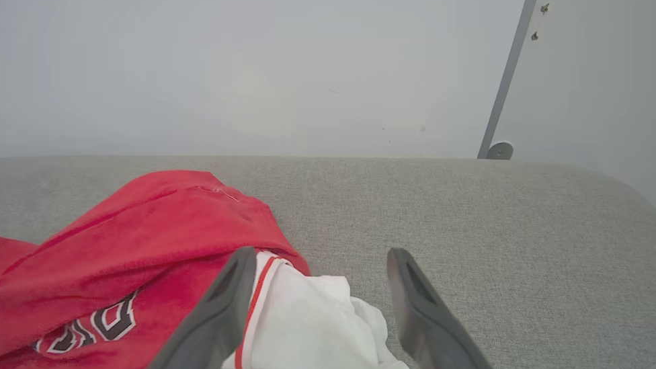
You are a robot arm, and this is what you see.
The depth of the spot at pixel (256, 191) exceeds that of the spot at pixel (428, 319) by 10.6 in.
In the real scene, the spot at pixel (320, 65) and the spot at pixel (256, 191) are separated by 9.7 in, point to point.
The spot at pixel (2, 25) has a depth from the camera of 19.4 in.
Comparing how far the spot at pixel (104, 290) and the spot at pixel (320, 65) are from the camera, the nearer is the spot at pixel (104, 290).
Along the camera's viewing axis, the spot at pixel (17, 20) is 19.1 in out.
